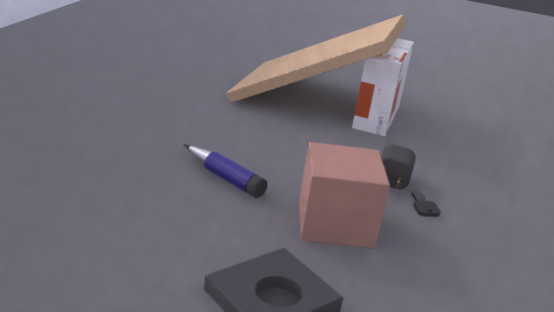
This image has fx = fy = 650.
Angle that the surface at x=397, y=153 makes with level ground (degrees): 0 deg
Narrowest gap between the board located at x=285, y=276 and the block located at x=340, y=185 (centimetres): 3 cm
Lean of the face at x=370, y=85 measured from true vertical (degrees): 0 deg
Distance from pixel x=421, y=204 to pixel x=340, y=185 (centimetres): 11 cm
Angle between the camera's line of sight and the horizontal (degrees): 27 deg
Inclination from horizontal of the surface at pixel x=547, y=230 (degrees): 0 deg
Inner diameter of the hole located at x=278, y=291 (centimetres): 3 cm
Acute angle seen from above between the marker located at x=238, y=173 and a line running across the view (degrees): 42 deg
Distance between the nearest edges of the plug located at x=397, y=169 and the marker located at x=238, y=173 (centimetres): 9 cm
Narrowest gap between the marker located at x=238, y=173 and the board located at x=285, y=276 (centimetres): 8 cm
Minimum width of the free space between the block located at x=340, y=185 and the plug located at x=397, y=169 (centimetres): 3 cm
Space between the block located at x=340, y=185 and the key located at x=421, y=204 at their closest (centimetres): 4 cm
